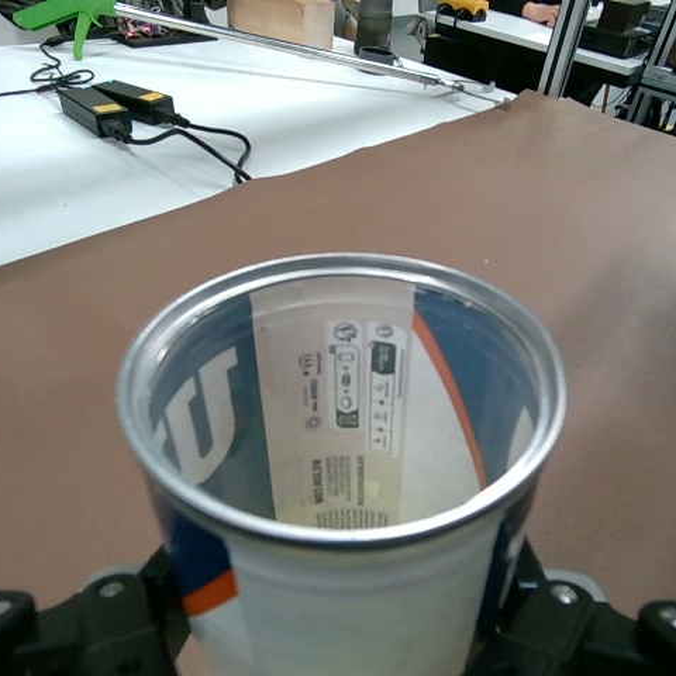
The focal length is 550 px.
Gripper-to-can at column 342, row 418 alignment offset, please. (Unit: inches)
0.2 in left, then 1.5 in up
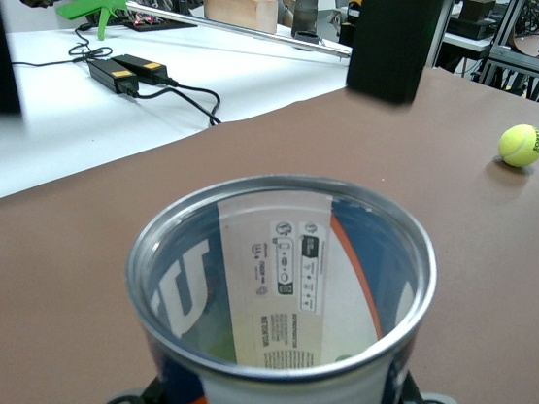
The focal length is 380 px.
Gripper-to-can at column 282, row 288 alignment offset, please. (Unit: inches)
0.2 in left, then 1.5 in up
